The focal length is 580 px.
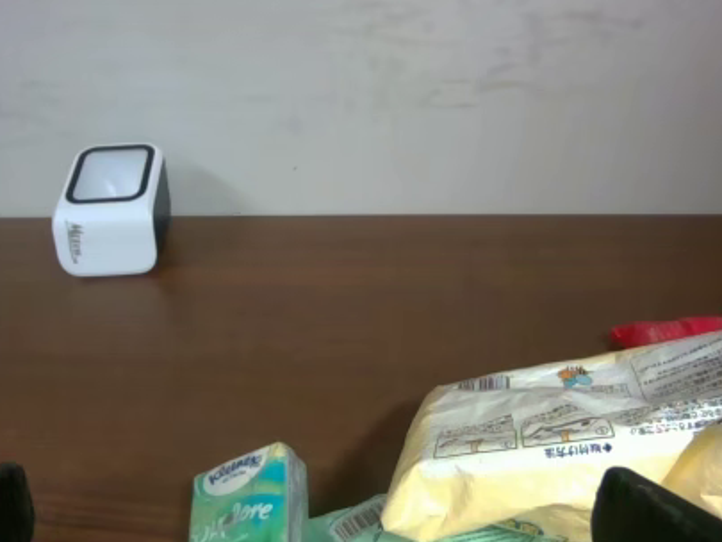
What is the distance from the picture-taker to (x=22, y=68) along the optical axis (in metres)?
0.566

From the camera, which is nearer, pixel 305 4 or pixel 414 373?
pixel 414 373

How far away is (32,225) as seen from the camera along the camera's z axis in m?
0.620

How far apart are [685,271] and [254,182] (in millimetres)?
420

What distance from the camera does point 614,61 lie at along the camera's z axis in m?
0.565

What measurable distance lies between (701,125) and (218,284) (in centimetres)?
49.1

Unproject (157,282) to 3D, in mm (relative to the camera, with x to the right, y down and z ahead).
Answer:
(-184, 10, 509)

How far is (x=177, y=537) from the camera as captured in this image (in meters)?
0.278

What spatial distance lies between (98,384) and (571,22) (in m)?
0.508

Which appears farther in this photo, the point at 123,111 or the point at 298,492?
the point at 123,111

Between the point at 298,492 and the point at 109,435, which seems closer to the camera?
the point at 298,492

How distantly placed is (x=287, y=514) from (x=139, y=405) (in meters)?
0.164

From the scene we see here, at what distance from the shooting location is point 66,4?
0.538 m

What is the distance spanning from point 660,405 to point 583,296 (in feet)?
0.890

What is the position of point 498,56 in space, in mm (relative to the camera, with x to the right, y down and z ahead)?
(128, -202, 561)

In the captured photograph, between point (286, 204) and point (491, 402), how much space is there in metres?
0.416

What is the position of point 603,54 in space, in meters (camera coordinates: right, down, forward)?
(0.224, -0.201, 0.561)

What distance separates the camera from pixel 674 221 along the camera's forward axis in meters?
0.619

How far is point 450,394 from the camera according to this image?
0.945 feet

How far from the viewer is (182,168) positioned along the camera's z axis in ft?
2.016

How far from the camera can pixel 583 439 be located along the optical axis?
0.692 ft

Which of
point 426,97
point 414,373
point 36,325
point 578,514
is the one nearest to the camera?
point 578,514

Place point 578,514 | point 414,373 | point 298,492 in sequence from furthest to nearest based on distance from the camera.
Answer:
point 414,373, point 298,492, point 578,514
